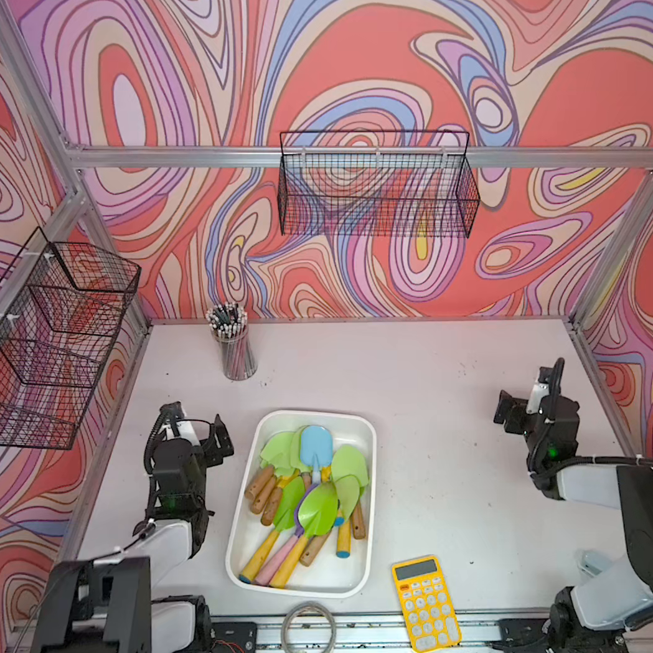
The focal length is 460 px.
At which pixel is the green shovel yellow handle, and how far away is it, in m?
(317, 513), 0.850 m
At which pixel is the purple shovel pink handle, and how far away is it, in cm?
(266, 574), 80.0 cm
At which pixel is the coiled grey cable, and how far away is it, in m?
(287, 615), 0.765 m
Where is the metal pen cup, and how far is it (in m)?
(228, 321), 0.973 m
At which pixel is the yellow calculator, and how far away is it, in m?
(431, 621), 0.771 m
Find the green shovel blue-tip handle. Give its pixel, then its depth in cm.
(348, 493), 90.0 cm
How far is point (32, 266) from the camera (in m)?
0.782
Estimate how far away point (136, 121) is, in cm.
86.8
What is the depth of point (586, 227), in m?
1.057
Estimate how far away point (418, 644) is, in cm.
74.9
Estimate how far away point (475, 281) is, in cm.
117.3
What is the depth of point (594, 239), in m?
1.087
